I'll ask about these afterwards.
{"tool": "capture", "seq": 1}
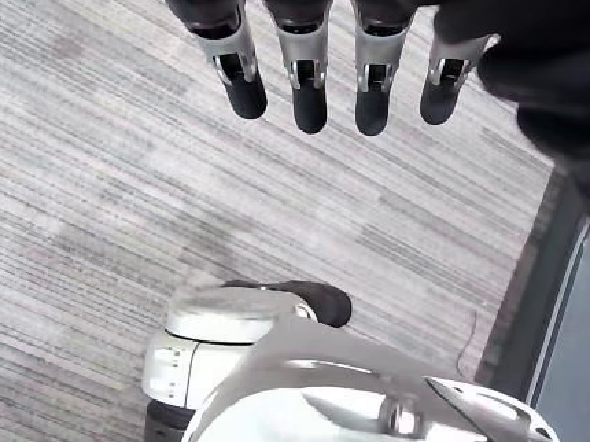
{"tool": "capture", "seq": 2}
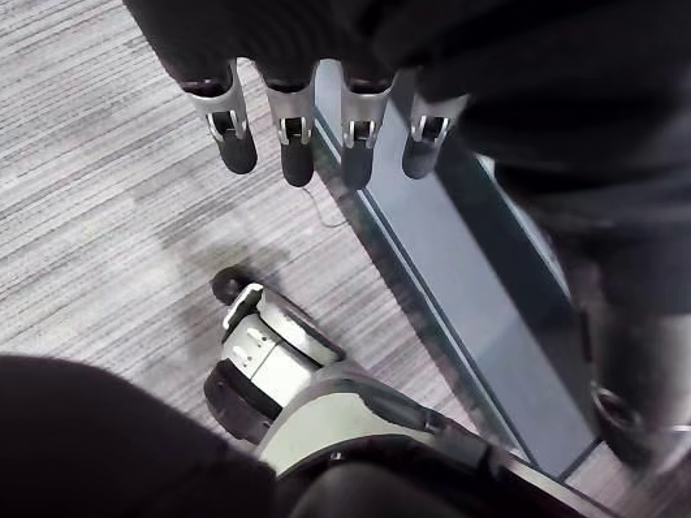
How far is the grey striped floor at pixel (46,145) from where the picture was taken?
Around 22.2 in.
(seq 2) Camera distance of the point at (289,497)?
Approximately 4.3 in.
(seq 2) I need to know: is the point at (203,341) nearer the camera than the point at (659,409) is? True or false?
False
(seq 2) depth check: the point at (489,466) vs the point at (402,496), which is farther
The point at (489,466) lies farther out.
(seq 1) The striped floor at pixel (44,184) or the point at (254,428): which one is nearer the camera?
That would be the point at (254,428).
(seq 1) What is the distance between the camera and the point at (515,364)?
The camera is 22.0 in from the point at (515,364).
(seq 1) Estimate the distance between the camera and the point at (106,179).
That's 23.4 in.
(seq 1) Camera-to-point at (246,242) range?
The camera is 23.8 in from the point at (246,242).
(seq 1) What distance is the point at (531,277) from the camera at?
The point at (531,277) sits about 25.0 in away.
